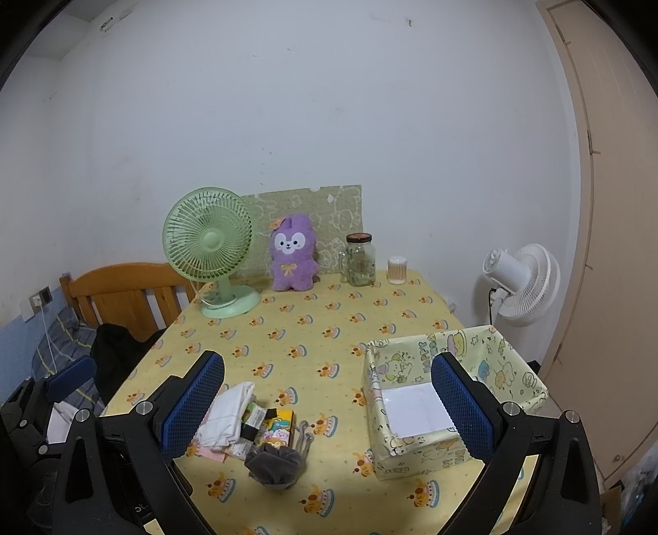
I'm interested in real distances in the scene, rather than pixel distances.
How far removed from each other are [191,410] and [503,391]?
0.348m

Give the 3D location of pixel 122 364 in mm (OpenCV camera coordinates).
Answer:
(-739, 295, 659)

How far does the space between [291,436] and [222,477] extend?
0.110 meters

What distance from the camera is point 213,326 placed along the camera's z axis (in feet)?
1.849

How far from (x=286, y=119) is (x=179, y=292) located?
2.293 feet

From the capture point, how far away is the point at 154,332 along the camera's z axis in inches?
34.62

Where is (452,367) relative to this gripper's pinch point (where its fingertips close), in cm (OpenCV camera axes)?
(5.2, -0.1, -3.6)

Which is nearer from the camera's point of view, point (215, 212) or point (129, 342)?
point (215, 212)

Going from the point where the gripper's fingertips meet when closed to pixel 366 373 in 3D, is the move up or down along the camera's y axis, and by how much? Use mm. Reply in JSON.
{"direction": "down", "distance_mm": 75}

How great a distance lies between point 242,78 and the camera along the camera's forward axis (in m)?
0.564

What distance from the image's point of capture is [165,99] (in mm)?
560

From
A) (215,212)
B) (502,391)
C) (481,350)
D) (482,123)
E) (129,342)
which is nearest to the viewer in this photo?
(502,391)

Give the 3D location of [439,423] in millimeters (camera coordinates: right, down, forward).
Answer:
(146, 185, 271)

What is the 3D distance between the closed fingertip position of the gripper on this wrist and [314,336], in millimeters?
387

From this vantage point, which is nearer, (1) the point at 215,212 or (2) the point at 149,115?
(1) the point at 215,212

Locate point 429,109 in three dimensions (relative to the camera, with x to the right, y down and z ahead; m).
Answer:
(0.319, -0.542, 0.612)

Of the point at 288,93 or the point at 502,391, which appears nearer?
the point at 502,391

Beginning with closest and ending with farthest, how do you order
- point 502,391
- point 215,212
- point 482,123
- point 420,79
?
point 502,391
point 215,212
point 420,79
point 482,123

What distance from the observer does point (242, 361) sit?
1.447ft

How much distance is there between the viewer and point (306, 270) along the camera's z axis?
0.704 metres

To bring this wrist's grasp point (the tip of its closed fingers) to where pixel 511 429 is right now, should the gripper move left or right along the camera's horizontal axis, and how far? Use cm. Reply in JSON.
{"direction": "right", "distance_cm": 5.6}

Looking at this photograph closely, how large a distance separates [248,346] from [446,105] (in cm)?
89.1

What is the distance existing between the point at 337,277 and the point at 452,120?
0.652m

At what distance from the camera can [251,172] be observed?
2.274 feet

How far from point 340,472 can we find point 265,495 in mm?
93

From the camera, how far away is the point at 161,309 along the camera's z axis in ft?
2.744

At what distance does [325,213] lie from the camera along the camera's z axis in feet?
2.460
